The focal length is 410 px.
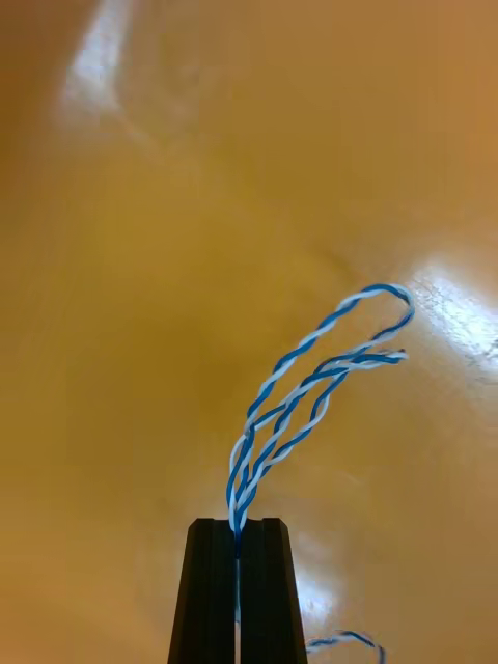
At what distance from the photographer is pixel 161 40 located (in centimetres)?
9.1

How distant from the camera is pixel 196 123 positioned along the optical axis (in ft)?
0.314

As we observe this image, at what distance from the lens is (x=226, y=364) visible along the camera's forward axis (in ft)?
0.374

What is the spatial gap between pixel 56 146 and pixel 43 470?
0.092 m

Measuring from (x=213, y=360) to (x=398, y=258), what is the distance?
56 millimetres

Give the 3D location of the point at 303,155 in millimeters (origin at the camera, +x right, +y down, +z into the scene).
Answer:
(15, -42, 98)

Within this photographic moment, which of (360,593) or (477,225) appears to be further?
(360,593)

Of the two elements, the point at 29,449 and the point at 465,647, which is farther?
the point at 465,647

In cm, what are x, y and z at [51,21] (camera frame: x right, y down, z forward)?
(-4.1, -6.8, 8.9)

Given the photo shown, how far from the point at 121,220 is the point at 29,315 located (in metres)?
0.036

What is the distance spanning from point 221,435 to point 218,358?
0.024m

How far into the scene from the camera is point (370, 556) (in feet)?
0.445

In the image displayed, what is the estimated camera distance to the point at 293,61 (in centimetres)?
9.2

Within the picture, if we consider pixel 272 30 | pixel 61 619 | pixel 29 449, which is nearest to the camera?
pixel 272 30

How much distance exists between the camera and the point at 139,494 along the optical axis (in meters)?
0.127

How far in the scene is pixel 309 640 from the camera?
0.482 feet

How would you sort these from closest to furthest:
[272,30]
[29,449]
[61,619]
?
[272,30] < [29,449] < [61,619]

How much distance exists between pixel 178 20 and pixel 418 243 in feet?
0.252

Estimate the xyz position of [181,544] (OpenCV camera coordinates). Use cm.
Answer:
(-1.9, 6.9, 13.3)

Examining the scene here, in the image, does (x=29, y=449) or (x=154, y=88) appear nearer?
(x=154, y=88)

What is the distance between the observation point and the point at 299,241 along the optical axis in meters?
0.104

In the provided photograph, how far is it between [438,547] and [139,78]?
16.3cm

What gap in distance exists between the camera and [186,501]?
0.128 m
